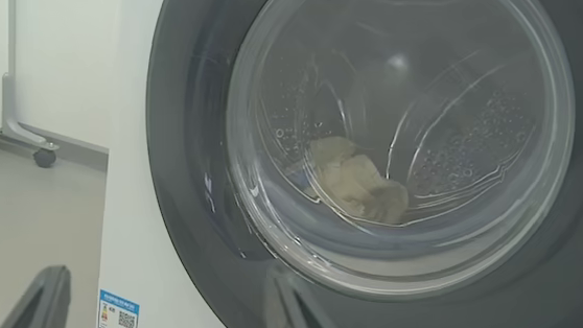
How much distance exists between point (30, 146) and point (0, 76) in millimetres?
233

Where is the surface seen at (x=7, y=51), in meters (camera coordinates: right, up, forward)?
(-0.837, 0.346, 1.417)

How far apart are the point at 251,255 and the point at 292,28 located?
24.8 centimetres

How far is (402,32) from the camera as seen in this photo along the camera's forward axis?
0.553m

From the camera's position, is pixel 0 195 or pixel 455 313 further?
pixel 0 195

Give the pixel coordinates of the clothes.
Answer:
(353, 178)

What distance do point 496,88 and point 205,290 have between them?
1.192 ft

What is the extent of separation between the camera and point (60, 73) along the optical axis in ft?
4.709

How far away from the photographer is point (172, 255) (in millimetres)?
644

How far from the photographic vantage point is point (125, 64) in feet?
1.876

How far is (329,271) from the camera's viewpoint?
0.576 m

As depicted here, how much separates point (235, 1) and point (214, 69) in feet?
0.238

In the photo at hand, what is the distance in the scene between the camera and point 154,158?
22.41 inches

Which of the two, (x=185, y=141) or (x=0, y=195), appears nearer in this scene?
(x=185, y=141)

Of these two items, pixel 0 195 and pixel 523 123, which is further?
pixel 0 195

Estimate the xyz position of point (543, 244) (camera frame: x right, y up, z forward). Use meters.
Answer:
(0.218, -0.074, 0.507)

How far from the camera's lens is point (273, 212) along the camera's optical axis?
608 millimetres

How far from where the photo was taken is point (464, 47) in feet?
1.760
